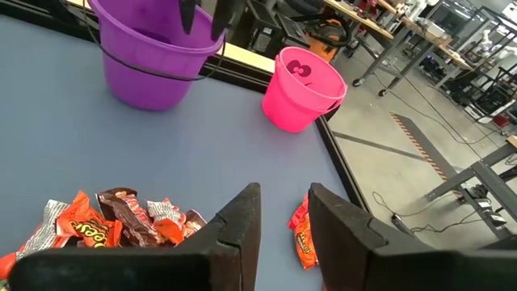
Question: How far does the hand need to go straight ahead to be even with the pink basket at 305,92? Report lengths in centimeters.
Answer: 35.5 centimeters.

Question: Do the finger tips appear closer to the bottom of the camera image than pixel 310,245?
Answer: No.

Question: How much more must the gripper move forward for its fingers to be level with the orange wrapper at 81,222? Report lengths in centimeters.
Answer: 9.4 centimeters.

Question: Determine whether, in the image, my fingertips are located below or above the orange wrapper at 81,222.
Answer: Above.

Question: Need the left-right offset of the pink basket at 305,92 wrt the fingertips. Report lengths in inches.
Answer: 2.6 inches to the right.

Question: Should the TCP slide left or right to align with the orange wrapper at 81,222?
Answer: Left.

